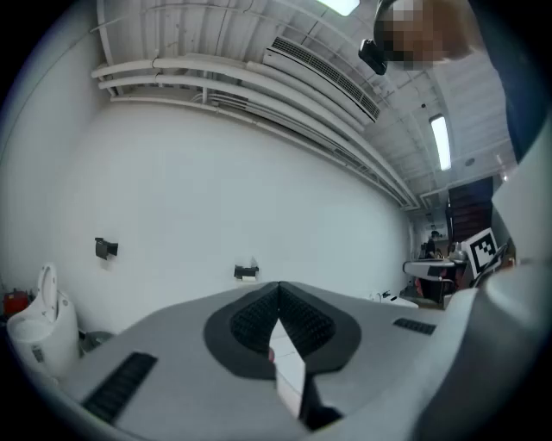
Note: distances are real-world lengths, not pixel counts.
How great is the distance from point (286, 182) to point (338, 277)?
1.201 metres

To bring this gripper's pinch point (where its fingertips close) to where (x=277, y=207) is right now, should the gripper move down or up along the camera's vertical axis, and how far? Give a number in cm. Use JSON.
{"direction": "up", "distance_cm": 16.3}

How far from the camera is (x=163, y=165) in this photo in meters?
0.808

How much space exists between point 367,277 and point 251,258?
1713mm

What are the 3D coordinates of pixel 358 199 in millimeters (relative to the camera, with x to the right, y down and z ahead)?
(1197, -293, 1710)

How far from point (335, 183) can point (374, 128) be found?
96.9 centimetres

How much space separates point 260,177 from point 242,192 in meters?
0.224

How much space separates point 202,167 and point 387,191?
2863mm

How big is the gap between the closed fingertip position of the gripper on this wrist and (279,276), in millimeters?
1047

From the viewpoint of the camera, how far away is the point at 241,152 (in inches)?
43.15

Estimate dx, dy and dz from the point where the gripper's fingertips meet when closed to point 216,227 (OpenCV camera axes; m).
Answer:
(-0.453, 0.010, 0.814)

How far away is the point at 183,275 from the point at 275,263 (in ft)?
2.359

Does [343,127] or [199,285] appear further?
[343,127]

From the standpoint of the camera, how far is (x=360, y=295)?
146.3 centimetres

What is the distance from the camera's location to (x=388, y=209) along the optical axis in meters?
2.173

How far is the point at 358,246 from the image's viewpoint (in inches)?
61.03

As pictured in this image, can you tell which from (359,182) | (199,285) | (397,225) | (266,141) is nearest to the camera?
(199,285)

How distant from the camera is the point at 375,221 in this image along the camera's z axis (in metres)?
1.845

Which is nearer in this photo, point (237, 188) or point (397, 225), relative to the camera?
point (237, 188)

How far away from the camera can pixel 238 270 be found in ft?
2.852

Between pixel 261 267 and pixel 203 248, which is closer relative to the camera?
pixel 203 248

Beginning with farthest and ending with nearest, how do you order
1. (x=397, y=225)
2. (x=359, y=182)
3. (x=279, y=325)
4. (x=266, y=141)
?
(x=397, y=225) > (x=359, y=182) > (x=266, y=141) > (x=279, y=325)

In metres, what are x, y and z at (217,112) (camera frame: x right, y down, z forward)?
(-0.574, -1.054, 1.001)

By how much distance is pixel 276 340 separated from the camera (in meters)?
0.797

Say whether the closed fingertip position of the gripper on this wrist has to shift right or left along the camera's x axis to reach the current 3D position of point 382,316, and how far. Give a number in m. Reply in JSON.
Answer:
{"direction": "right", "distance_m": 0.049}

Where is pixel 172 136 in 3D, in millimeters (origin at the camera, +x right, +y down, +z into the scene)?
(-915, -737, 856)

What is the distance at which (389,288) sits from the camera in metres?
1.856
